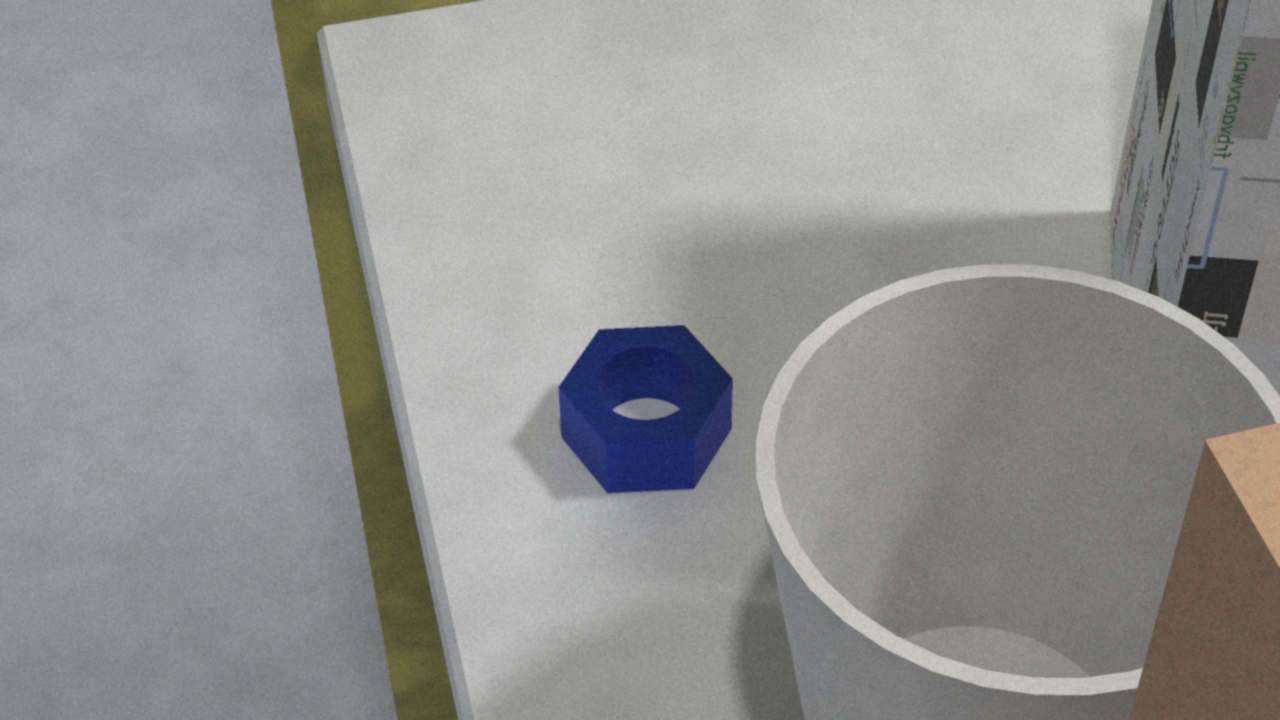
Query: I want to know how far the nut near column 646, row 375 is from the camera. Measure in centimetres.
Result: 48.2 cm
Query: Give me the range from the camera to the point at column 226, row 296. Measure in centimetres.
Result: 164.7 cm
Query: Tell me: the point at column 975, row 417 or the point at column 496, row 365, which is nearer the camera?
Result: the point at column 975, row 417
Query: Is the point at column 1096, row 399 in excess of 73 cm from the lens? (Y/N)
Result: N
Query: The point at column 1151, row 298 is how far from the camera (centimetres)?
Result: 38.2 cm
